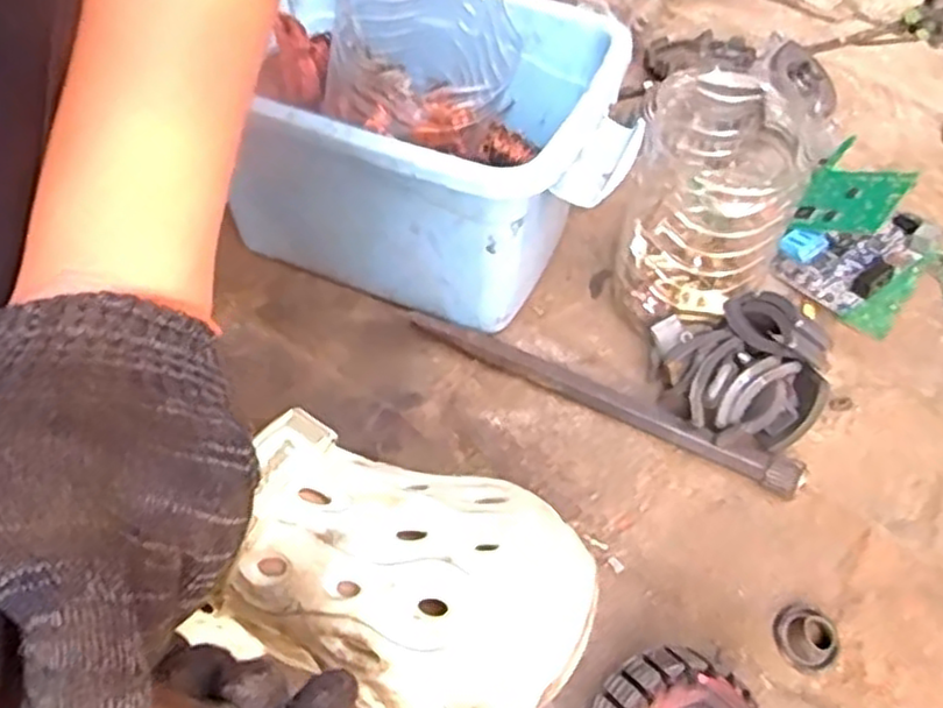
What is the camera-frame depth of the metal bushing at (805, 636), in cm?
44.3
